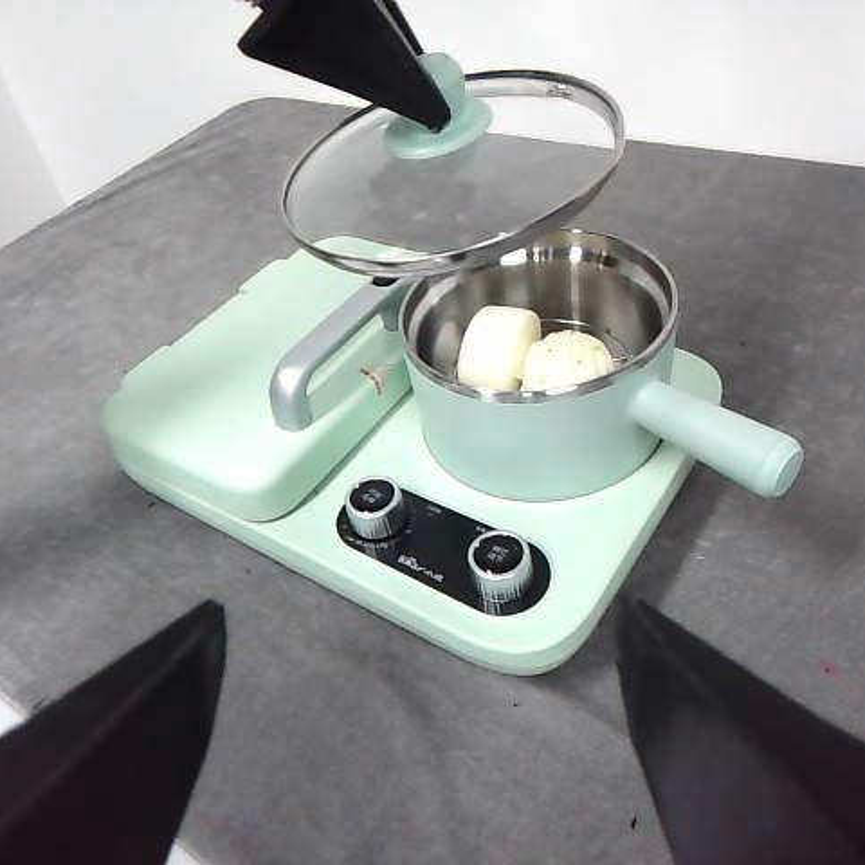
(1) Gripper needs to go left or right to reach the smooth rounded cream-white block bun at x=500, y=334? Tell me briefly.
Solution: From what I can see, right.
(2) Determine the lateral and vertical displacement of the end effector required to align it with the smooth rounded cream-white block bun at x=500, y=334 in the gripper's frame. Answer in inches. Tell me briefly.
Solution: You'd move 1.9 inches right and 1.9 inches down.
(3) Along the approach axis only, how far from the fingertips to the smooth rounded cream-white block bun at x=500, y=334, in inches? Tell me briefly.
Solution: 14.1 inches forward.
